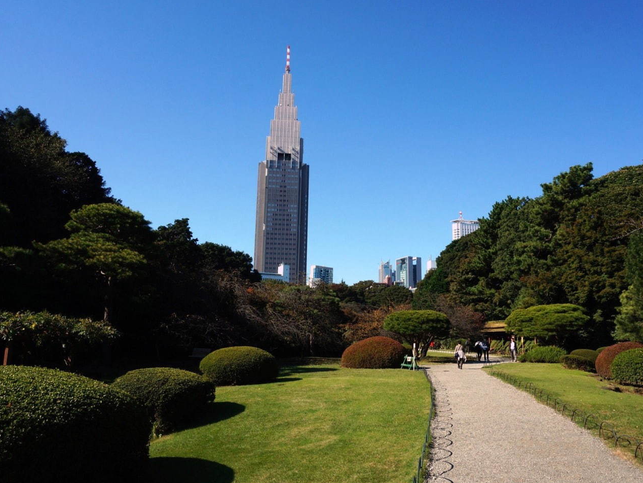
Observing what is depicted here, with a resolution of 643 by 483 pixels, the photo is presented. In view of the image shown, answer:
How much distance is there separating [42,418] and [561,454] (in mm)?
7342

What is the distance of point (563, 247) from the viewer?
3285cm

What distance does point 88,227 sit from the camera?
743 inches

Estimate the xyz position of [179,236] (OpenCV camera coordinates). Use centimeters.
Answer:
(-1015, -34, 3449)

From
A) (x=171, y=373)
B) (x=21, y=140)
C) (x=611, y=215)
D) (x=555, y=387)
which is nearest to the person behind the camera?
(x=171, y=373)

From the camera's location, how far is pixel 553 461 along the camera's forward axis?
714 cm

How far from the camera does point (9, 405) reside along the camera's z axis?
5.38 m

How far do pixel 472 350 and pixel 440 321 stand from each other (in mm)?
14245

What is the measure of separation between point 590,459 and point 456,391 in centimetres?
743

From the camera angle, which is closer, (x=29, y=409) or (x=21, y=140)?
(x=29, y=409)

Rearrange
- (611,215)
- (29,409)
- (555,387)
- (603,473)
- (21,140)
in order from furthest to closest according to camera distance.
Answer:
(611,215) > (21,140) > (555,387) > (603,473) > (29,409)

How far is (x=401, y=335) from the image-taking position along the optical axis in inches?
1193

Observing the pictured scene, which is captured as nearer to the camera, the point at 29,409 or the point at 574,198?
the point at 29,409

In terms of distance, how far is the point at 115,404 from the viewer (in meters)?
6.33

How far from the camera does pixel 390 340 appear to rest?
22.9 meters

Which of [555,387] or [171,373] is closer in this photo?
[171,373]

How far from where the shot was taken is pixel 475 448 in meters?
7.91

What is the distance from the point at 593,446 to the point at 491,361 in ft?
71.8

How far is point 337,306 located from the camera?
35374 mm

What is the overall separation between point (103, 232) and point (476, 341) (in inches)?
1140

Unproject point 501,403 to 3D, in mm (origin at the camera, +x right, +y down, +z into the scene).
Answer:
(4647, 4180, 12187)

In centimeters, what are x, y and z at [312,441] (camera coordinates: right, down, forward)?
(-15, 371, 892)

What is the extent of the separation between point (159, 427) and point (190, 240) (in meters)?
25.0
